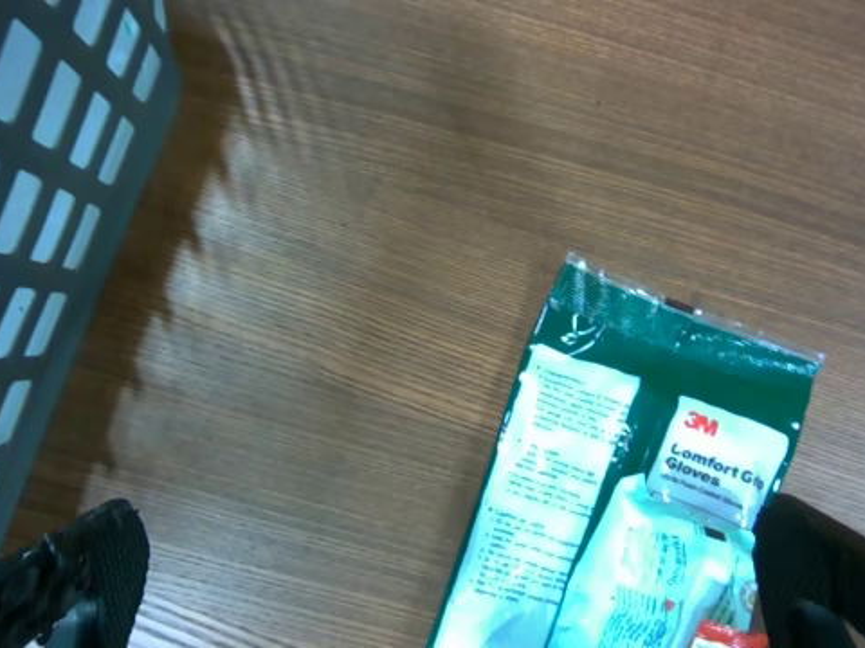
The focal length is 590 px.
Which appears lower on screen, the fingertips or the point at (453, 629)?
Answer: the point at (453, 629)
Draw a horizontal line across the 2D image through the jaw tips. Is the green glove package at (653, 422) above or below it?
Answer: above
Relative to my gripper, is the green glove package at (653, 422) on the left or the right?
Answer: right
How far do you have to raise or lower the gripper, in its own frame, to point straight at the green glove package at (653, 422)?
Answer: down 8.8 cm
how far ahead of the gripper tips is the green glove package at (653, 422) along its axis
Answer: 15.4 cm
